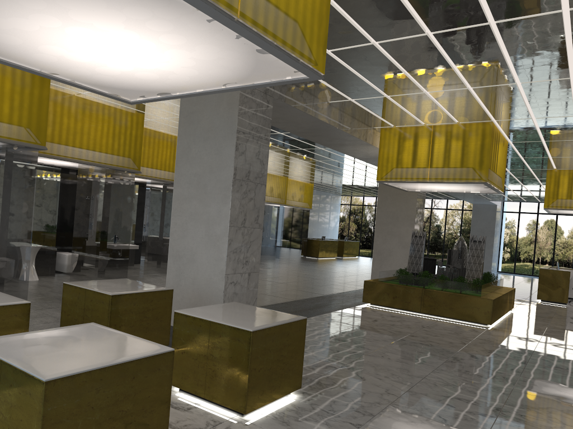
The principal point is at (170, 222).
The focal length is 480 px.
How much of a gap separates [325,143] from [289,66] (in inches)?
470

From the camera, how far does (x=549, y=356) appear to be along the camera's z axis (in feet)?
35.6

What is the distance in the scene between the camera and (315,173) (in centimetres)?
3028

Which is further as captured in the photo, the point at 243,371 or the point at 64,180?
the point at 64,180

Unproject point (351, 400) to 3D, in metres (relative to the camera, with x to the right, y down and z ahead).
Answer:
(2.64, 2.62, 6.98)

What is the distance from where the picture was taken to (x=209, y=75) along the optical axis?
5.52 meters

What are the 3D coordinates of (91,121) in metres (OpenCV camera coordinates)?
(-2.43, -3.11, 14.79)

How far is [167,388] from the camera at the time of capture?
15.6ft

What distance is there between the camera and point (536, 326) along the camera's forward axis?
14668mm

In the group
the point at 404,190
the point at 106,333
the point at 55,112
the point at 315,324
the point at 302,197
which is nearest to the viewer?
the point at 106,333

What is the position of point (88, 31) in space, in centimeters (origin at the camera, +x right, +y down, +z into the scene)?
(-76, -178, 446)

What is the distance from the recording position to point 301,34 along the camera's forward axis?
4.80 metres

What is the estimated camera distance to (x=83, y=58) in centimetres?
529

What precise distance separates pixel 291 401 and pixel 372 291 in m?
10.4

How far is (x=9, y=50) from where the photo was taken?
523 cm

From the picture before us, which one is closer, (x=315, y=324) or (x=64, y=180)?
(x=315, y=324)

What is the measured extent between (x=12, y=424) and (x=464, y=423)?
19.5 feet

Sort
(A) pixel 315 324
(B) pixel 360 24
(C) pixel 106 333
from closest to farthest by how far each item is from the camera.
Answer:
(C) pixel 106 333 < (B) pixel 360 24 < (A) pixel 315 324

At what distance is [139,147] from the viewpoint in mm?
16391

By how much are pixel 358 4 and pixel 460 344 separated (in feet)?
27.7

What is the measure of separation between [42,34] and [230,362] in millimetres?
4377

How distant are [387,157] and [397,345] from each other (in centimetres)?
705

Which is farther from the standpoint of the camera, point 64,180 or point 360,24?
point 64,180
